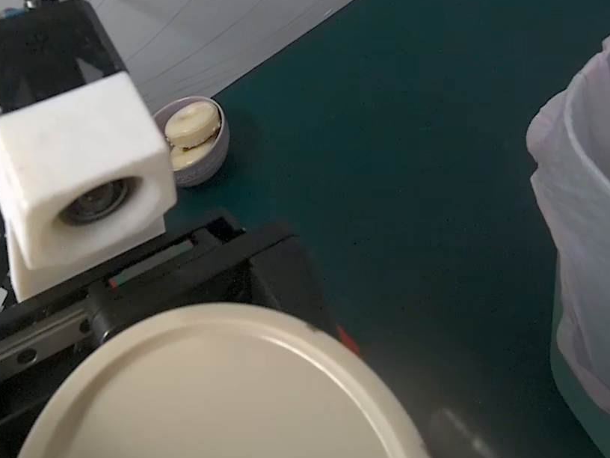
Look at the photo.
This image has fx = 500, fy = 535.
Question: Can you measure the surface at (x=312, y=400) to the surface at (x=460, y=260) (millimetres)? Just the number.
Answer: 434

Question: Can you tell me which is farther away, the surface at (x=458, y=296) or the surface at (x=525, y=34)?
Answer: surface at (x=525, y=34)

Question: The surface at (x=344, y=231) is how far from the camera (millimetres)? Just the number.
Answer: 557

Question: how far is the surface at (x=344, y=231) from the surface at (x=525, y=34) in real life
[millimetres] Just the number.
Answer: 323

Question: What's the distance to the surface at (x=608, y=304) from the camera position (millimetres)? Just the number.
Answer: 252

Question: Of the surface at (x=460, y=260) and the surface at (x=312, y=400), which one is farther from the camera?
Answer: surface at (x=460, y=260)

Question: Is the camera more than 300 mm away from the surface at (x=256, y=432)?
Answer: No.

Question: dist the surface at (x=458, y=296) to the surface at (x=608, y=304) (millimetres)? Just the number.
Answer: 251

